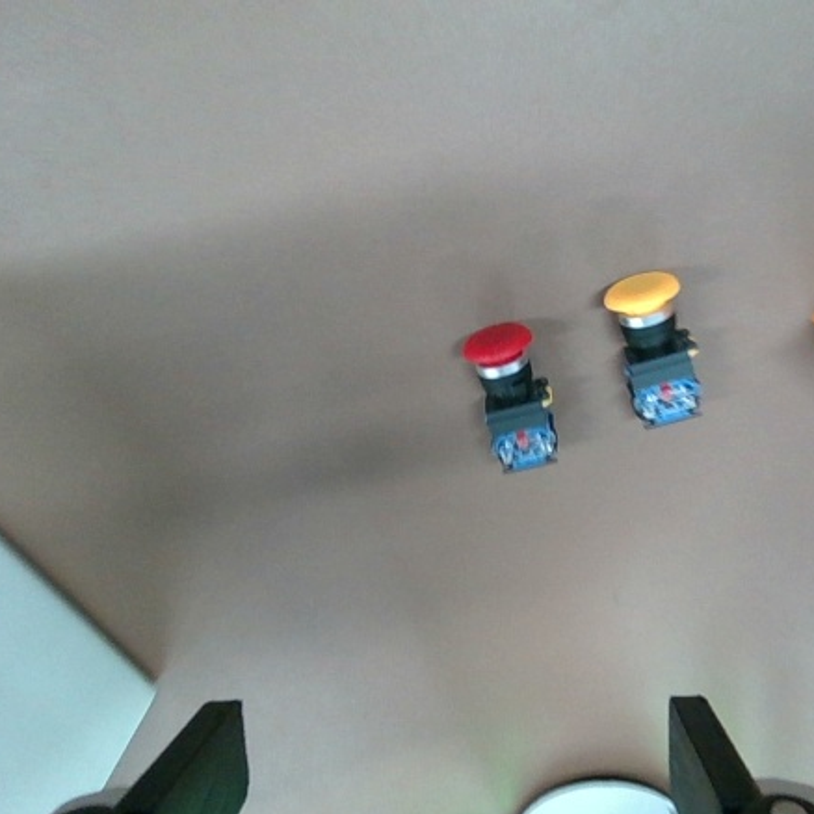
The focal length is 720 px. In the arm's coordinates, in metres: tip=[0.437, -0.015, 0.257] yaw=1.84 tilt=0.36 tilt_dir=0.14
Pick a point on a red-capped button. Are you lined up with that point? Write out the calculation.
Red-capped button: at (497, 344)
Going straight down, the gripper lands at: (499, 356)
Offset right in the image: about -0.002 m
Offset up in the image: about 0.004 m
Image right, in the arm's axes = (cos(yaw), sin(yaw)) = (cos(1.84), sin(1.84)) = (-0.266, 0.964)
Image up, in the arm's axes = (-sin(yaw), cos(yaw)) = (-0.964, -0.266)
Move = offset right * image right + offset up * image up = -0.002 * (-0.266, 0.964) + 0.004 * (-0.964, -0.266) = (-0.003, -0.003) m
Target = tip + move = (0.437, -0.015) + (-0.003, -0.003) = (0.434, -0.018) m
Distance to move = sqrt((-0.003)^2 + (-0.003)^2) = 0.004 m
Lined up (within 0.02 m)? 0.004 < 0.02, so yes
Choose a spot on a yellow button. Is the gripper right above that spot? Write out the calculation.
Yellow button: at (638, 296)
Going straight down, the gripper lands at: (499, 356)
Offset right in the image: about 0.069 m
Offset up in the image: about 0.032 m
Image right, in the arm's axes = (cos(yaw), sin(yaw)) = (cos(1.84), sin(1.84)) = (-0.266, 0.964)
Image up, in the arm's axes = (-sin(yaw), cos(yaw)) = (-0.964, -0.266)
Move = offset right * image right + offset up * image up = 0.069 * (-0.266, 0.964) + 0.032 * (-0.964, -0.266) = (-0.049, 0.058) m
Target = tip + move = (0.437, -0.015) + (-0.049, 0.058) = (0.388, 0.043) m
Distance to move = sqrt((-0.049)^2 + 0.058^2) = 0.076 m
Lined up (within 0.02 m)? 0.076 >= 0.02, so no
